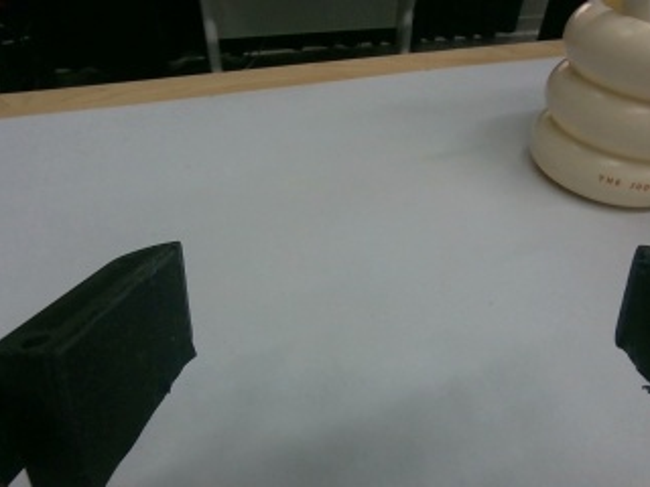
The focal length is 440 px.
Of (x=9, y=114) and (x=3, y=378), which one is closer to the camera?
(x=3, y=378)

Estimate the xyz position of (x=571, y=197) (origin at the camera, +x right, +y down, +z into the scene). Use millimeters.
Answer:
(153, -28, 261)

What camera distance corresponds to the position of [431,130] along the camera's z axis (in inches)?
12.68

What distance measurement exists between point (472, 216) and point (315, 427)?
0.490 feet

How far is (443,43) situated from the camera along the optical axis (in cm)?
233.9

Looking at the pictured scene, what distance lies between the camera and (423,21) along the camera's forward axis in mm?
2253

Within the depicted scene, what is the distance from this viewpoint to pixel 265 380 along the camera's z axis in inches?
6.78

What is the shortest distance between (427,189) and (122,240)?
6.73 inches

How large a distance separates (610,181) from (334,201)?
15.9cm

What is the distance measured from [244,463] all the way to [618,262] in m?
0.20

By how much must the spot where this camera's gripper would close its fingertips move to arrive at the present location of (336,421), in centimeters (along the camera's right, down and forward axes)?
(-1.5, 5.7, 4.8)

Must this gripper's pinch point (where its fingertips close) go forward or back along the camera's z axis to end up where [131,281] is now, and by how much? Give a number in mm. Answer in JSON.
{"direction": "back", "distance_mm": 38}

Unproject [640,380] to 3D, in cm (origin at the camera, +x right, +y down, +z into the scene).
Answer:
(12.9, 5.6, 16.9)

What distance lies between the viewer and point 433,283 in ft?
0.69

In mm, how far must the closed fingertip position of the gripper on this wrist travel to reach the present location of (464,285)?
108

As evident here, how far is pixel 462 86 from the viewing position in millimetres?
385

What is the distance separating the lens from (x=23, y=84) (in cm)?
137.4

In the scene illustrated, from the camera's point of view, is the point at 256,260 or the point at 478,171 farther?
the point at 478,171

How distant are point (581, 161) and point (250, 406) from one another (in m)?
0.22

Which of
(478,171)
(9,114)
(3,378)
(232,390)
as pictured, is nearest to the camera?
(3,378)

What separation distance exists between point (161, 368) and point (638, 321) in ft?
0.29

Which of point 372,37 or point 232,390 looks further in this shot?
point 372,37

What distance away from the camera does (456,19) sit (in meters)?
2.31

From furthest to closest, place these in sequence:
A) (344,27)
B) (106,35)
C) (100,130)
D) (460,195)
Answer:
(344,27) → (106,35) → (100,130) → (460,195)

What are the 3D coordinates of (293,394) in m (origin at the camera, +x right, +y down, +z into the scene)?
(-0.011, 0.057, 0.168)

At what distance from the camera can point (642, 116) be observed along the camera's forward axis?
0.21 m

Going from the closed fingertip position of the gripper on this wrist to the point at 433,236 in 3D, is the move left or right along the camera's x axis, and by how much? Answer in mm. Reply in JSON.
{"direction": "right", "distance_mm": 40}
